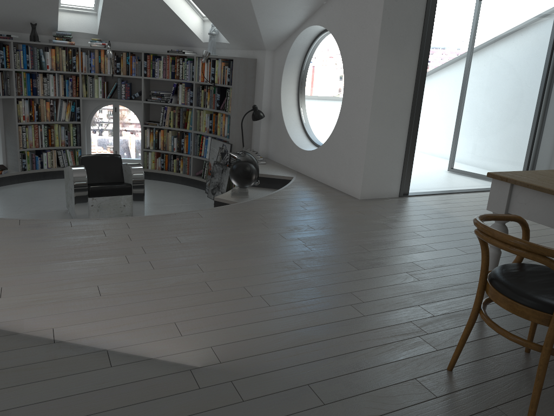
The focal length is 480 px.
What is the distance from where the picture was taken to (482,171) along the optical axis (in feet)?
84.2

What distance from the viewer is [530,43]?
24208 mm

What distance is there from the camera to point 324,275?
9.98ft

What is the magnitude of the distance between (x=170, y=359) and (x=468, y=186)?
4979 mm

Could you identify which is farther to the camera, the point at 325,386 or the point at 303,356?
the point at 303,356

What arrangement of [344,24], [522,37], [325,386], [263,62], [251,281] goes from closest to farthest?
[325,386], [251,281], [344,24], [263,62], [522,37]

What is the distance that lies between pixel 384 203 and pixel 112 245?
9.01 feet

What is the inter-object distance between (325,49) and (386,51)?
92.2 feet

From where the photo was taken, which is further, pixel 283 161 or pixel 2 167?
pixel 2 167

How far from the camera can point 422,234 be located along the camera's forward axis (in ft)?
13.1

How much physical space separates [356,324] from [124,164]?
444 centimetres

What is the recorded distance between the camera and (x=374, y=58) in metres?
4.66

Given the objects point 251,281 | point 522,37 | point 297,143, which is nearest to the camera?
point 251,281

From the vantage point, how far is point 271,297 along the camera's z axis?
8.88 ft

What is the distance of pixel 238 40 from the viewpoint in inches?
267

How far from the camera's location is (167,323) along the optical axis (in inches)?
92.6

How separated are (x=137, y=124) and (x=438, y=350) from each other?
104 feet

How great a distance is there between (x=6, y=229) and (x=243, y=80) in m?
4.07

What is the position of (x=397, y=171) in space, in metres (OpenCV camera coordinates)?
(1.28, -0.24, 5.11)

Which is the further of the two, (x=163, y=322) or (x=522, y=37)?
(x=522, y=37)

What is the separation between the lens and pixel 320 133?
908 inches

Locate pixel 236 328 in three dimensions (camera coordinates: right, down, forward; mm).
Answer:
(-200, 661, 2352)

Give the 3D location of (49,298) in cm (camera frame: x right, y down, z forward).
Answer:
(-118, 55, 250)
